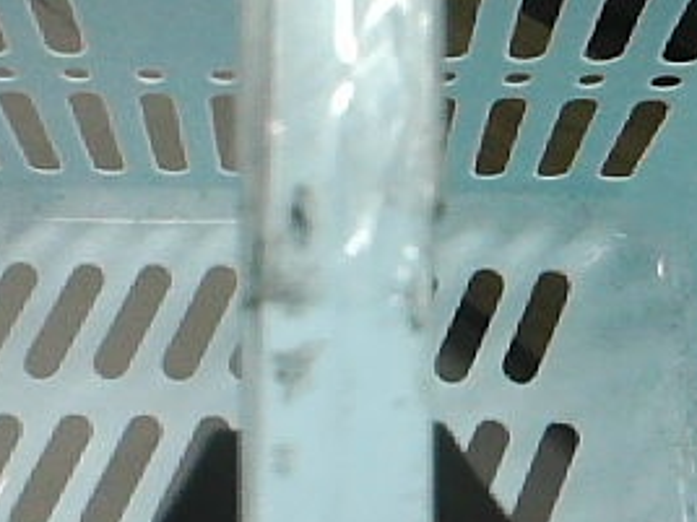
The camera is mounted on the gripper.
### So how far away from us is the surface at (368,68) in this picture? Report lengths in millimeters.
around 94 millimeters

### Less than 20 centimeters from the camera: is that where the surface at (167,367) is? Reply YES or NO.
NO

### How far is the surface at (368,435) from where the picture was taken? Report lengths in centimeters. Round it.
around 9 centimeters

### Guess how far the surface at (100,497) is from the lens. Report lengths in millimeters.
around 326 millimeters

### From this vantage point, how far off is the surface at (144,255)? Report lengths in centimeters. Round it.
around 34 centimeters

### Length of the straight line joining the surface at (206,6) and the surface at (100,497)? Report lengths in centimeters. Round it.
around 14 centimeters

